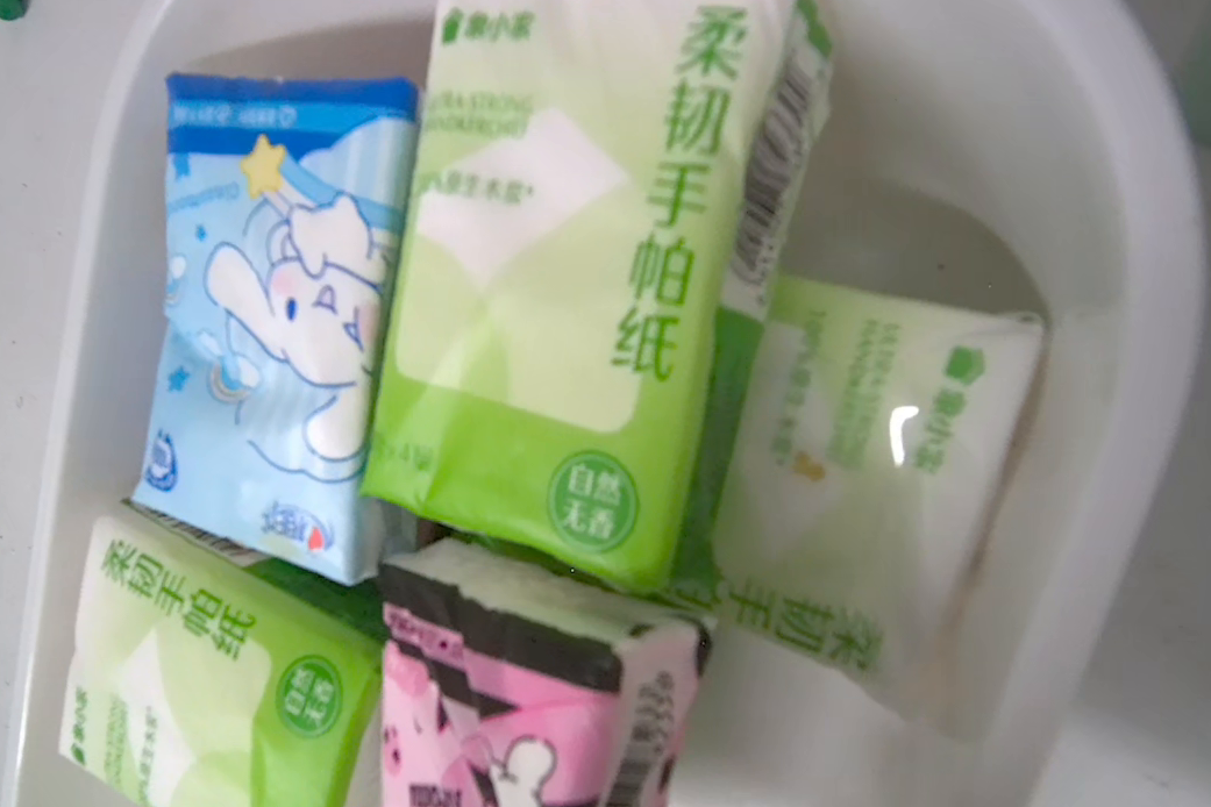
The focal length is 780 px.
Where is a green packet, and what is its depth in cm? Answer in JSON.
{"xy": [624, 75], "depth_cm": 9.7}
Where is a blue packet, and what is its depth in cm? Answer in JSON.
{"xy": [290, 157], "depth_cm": 12.3}
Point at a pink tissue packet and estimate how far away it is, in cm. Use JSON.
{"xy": [539, 675], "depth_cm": 8.5}
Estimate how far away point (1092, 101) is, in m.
0.07
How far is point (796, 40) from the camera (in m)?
0.09
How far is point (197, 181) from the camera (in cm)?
13.3
